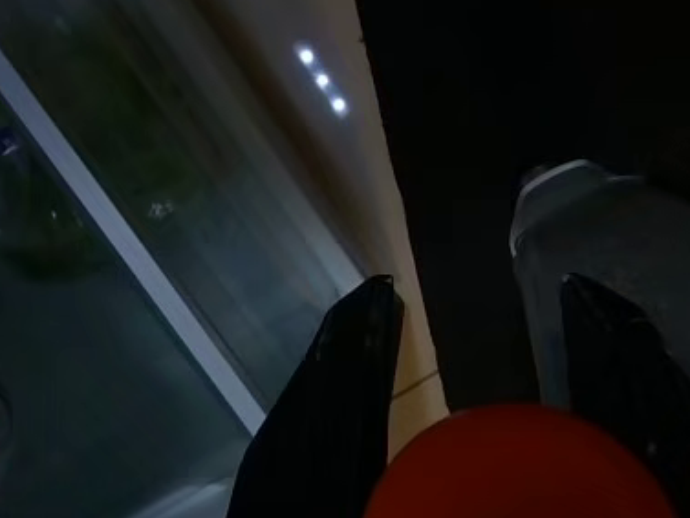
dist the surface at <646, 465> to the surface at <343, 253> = 55.3 centimeters
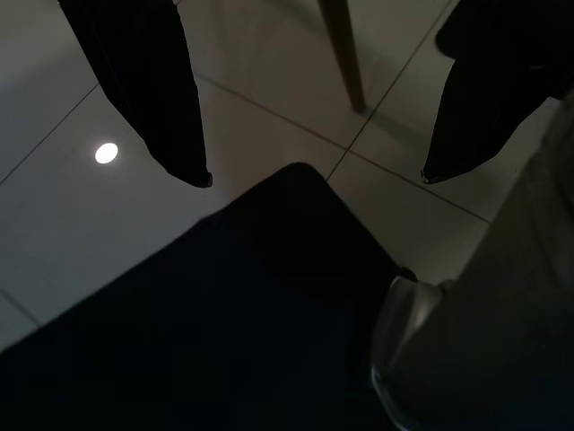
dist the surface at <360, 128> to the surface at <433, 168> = 66.3 centimeters
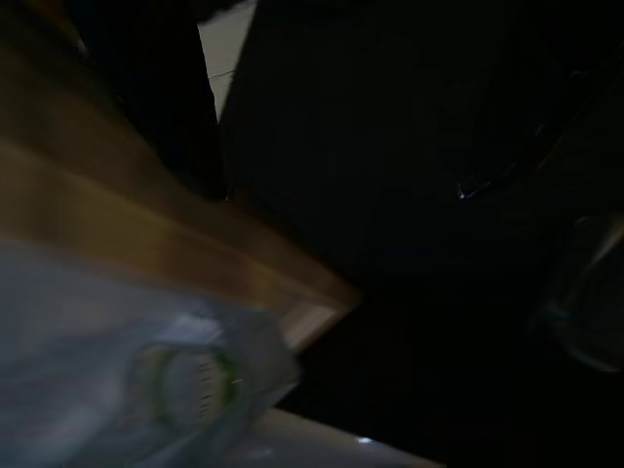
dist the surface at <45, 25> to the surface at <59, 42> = 0.4 centimeters
